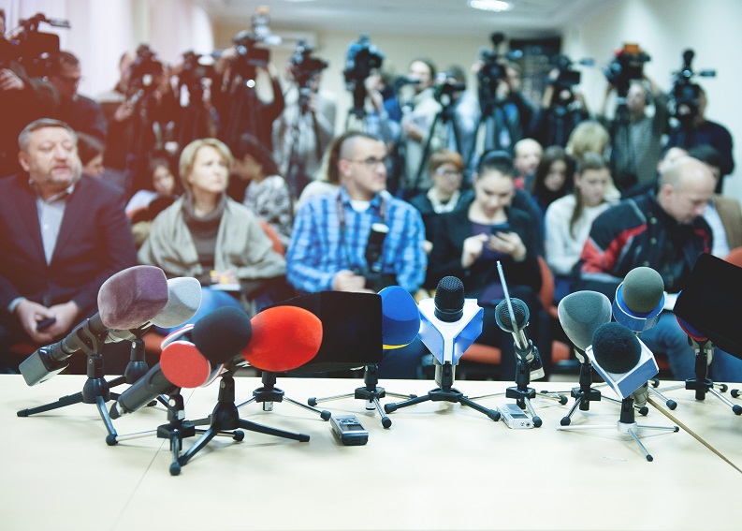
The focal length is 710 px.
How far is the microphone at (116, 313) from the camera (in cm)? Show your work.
Opposite edges: (18, 368), (167, 283)
Actual size parallel to the image plane ~ 37.0 cm
Size in pixels = sqrt((167 - 18)**2 + (368 - 283)**2) = 172 px
Distance from the camera = focal length * actual size / size in pixels = 710 * 37.0 / 172 = 152.7 cm
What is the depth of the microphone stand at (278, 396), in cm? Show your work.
Opposite edges: (238, 404), (329, 419)
Actual size parallel to the image plane ~ 23.0 cm
Size in pixels = sqrt((329 - 238)**2 + (419 - 404)**2) = 92 px
Distance from the camera = focal length * actual size / size in pixels = 710 * 23.0 / 92 = 177.5 cm
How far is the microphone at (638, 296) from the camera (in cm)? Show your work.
Opposite edges: (638, 267), (638, 334)
Actual size parallel to the image plane ~ 16.4 cm
Size in pixels = 334 - 267 = 67 px
Distance from the camera = focal length * actual size / size in pixels = 710 * 16.4 / 67 = 173.8 cm
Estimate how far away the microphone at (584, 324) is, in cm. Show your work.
Opposite edges: (584, 290), (584, 351)
Actual size parallel to the image plane ~ 14.7 cm
Size in pixels = 351 - 290 = 61 px
Distance from the camera = focal length * actual size / size in pixels = 710 * 14.7 / 61 = 171.1 cm
